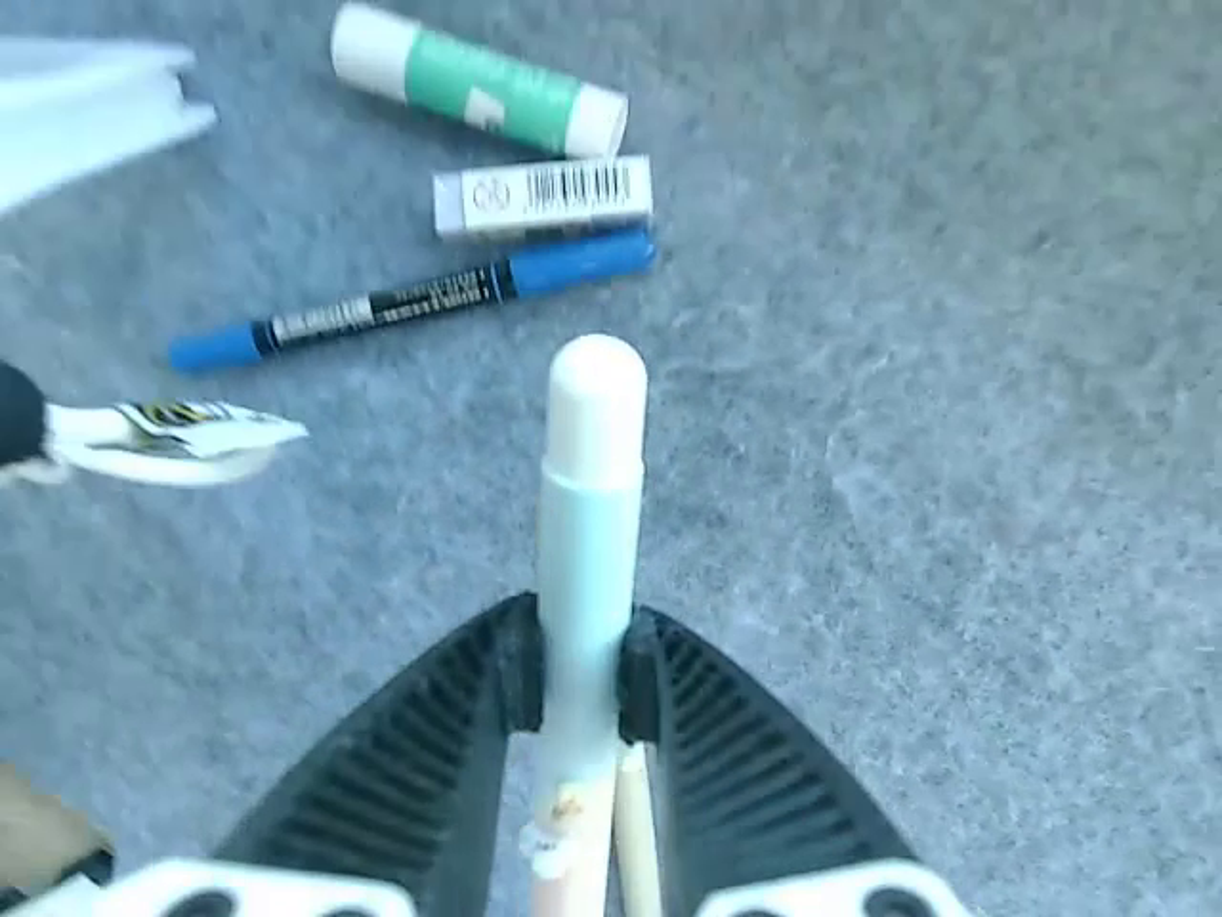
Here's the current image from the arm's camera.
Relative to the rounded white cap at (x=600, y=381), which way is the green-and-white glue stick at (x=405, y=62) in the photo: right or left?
Left.
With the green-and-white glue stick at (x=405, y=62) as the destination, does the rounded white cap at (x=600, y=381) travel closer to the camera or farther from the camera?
Farther.
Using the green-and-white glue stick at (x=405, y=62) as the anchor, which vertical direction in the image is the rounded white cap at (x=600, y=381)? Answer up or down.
Down.
